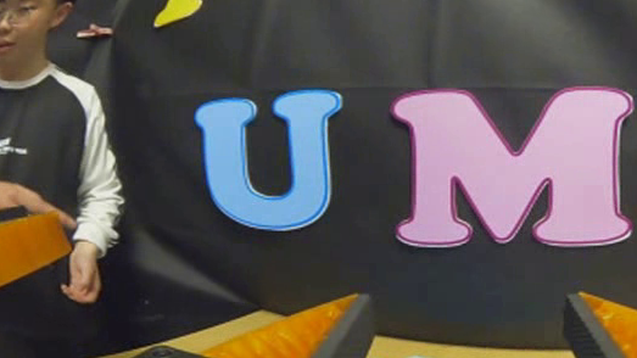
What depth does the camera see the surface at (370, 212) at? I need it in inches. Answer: Around 23.9 in
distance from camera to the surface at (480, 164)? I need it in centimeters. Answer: Around 50.0 cm
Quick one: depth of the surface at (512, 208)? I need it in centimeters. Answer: Around 48.8 cm
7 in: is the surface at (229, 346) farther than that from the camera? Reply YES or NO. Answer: NO
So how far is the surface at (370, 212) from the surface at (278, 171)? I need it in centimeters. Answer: Around 20.5 cm
